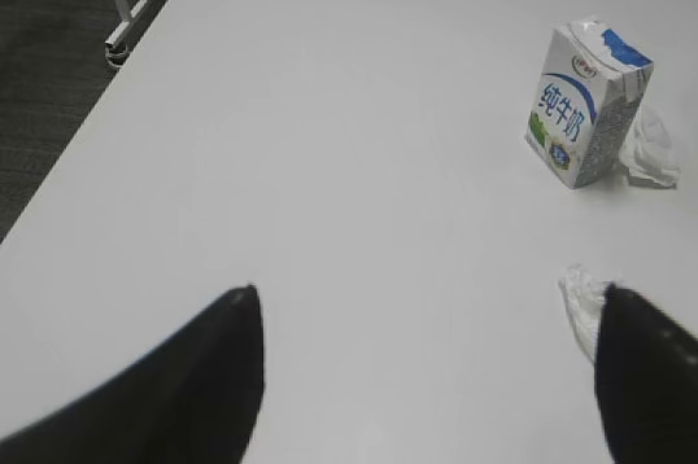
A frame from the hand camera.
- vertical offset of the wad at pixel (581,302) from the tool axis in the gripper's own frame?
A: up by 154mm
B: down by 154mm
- B
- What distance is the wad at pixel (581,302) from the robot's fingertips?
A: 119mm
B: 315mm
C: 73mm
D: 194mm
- B
